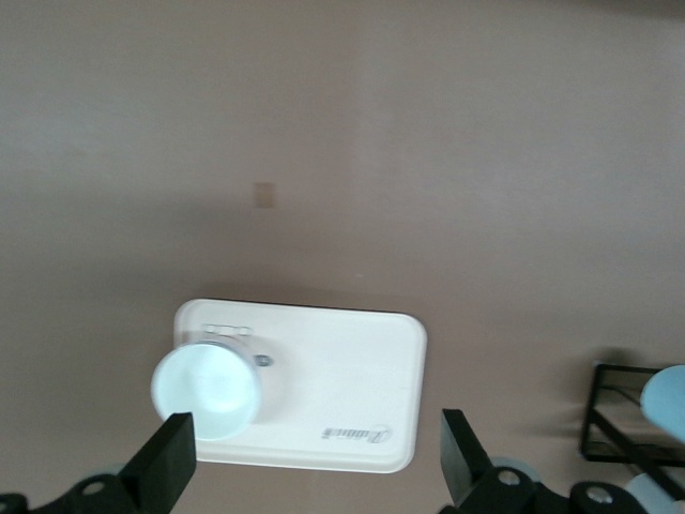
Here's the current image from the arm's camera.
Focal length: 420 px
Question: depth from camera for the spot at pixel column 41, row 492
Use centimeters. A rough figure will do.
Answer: Around 56 cm.

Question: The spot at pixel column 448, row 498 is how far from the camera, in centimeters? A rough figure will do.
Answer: Roughly 56 cm from the viewpoint.

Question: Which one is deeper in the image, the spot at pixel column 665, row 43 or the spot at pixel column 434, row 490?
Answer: Farther: the spot at pixel column 434, row 490

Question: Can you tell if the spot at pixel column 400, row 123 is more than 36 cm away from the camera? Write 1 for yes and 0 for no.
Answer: 1

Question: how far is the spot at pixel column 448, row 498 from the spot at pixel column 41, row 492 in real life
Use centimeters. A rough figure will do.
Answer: Straight line: 55 cm.

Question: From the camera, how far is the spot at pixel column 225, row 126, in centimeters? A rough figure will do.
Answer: Close to 48 cm.

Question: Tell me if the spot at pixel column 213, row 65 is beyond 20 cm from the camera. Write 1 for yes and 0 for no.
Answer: 1

